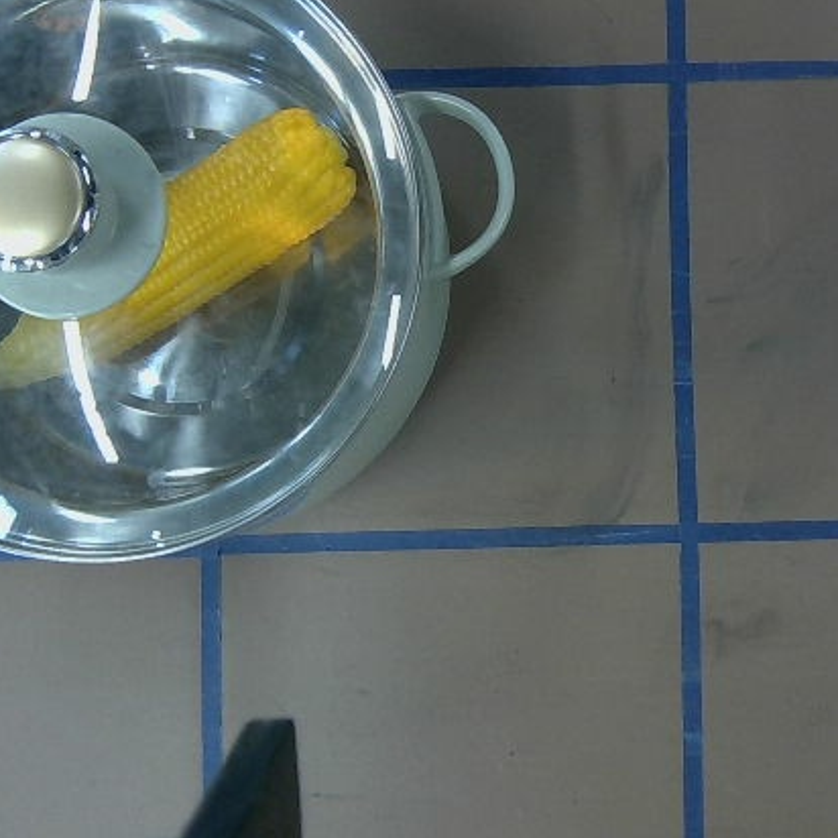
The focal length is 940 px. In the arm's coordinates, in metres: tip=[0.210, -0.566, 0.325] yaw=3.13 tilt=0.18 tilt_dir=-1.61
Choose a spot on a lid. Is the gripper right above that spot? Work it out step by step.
Lid: pixel (62, 37)
Spot straight below the gripper: (531, 550)
Offset right in the picture ≈ -0.194 m
Offset up in the picture ≈ 0.222 m
Picture right, in the arm's axes = (cos(yaw), sin(yaw)) = (cos(3.13), sin(3.13)) = (-1.000, 0.012)
Picture up, in the arm's axes = (-sin(yaw), cos(yaw)) = (-0.012, -1.000)
Move = offset right * picture right + offset up * picture up = -0.194 * (-1.000, 0.012) + 0.222 * (-0.012, -1.000) = (0.191, -0.224) m
New position = tip + move = (0.210, -0.566) + (0.191, -0.224) = (0.401, -0.790) m
Distance to move = sqrt(0.191^2 + (-0.224)^2) = 0.294 m
Lined up (within 0.02 m)? 0.294 >= 0.02, so no
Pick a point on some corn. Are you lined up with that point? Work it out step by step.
Corn: pixel (279, 182)
Spot straight below the gripper: (531, 550)
Offset right in the picture ≈ -0.105 m
Offset up in the picture ≈ 0.162 m
Picture right, in the arm's axes = (cos(yaw), sin(yaw)) = (cos(3.13), sin(3.13)) = (-1.000, 0.012)
Picture up, in the arm's axes = (-sin(yaw), cos(yaw)) = (-0.012, -1.000)
Move = offset right * picture right + offset up * picture up = -0.105 * (-1.000, 0.012) + 0.162 * (-0.012, -1.000) = (0.103, -0.163) m
New position = tip + move = (0.210, -0.566) + (0.103, -0.163) = (0.313, -0.729) m
Distance to move = sqrt(0.103^2 + (-0.163)^2) = 0.193 m
Lined up (within 0.02 m)? 0.193 >= 0.02, so no
